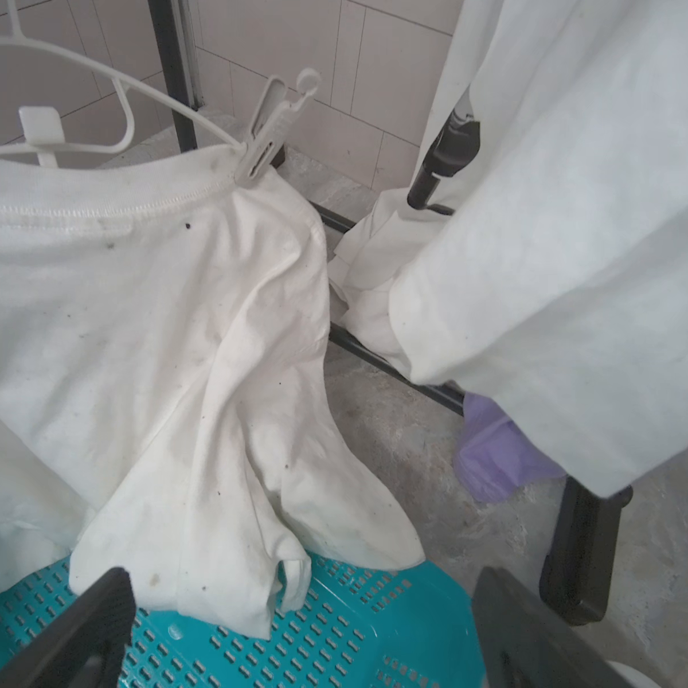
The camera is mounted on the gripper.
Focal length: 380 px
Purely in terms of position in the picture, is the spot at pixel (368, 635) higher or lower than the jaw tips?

lower

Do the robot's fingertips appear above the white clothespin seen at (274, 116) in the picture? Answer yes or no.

no

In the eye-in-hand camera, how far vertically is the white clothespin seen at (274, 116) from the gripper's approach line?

up 10.9 centimeters

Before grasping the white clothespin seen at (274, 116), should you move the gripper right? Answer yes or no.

no

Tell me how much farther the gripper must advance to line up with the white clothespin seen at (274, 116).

around 20.6 centimeters

